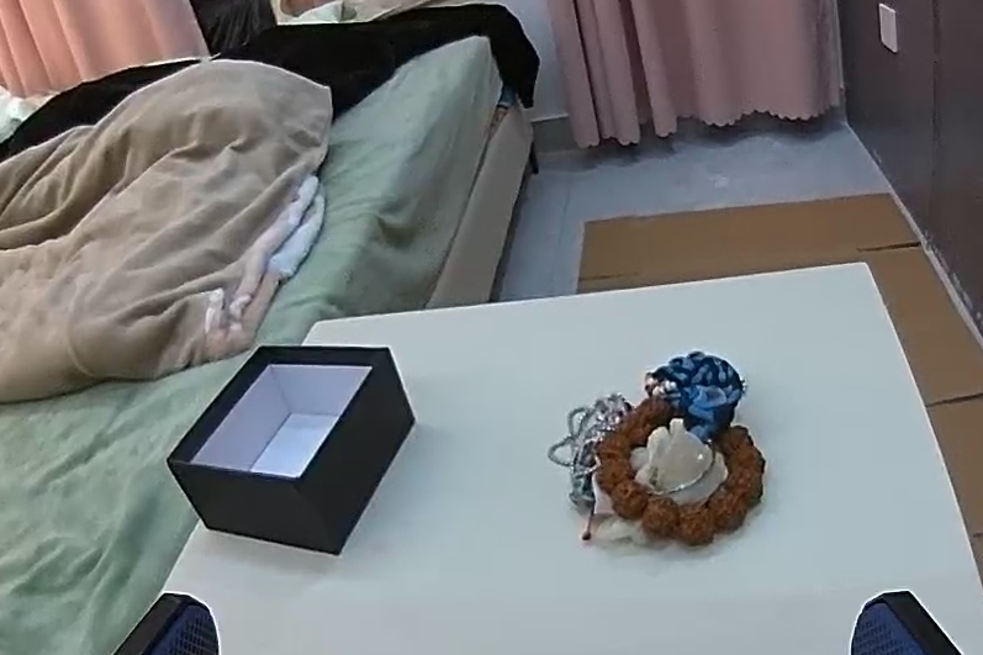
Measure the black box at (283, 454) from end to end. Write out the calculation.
Actual span ≈ 13.5 cm
Edge pixels: (238, 533), (345, 348)
Span in pixels = √((345 - 238)² + (533 - 348)²) = 214 px
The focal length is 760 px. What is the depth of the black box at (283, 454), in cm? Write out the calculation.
Depth = focal length · actual span / span in pixels = 760 · 13.5 / 214 = 47.9 cm
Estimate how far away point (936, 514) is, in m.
0.338
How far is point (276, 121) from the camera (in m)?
0.900
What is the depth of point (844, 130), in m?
1.840
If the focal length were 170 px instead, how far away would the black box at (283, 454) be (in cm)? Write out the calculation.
Depth = focal length · actual span / span in pixels = 170 · 13.5 / 214 = 10.7 cm
